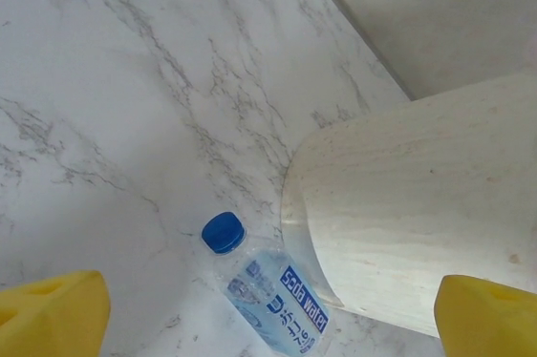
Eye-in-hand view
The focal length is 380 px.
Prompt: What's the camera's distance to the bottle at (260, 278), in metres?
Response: It's 0.304 metres away.

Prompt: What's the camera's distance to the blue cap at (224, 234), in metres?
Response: It's 0.295 metres away.

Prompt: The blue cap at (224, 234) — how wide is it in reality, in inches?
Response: Just about 1.2 inches.

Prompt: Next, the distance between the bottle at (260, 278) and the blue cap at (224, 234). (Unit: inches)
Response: That's roughly 1.9 inches.

